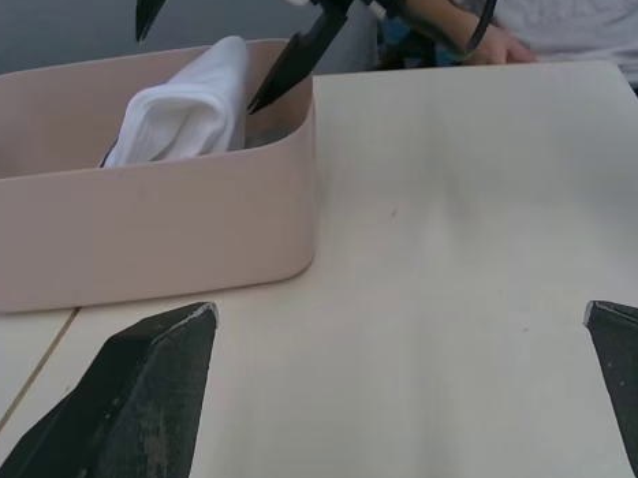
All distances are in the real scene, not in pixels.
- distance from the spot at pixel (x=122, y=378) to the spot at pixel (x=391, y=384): 20.3 cm
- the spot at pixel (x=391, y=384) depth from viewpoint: 25.3 cm
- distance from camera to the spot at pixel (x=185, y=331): 8.1 cm
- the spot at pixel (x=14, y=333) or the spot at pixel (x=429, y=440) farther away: the spot at pixel (x=14, y=333)
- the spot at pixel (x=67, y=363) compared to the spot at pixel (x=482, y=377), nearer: the spot at pixel (x=482, y=377)
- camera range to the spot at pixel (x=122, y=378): 6.6 cm
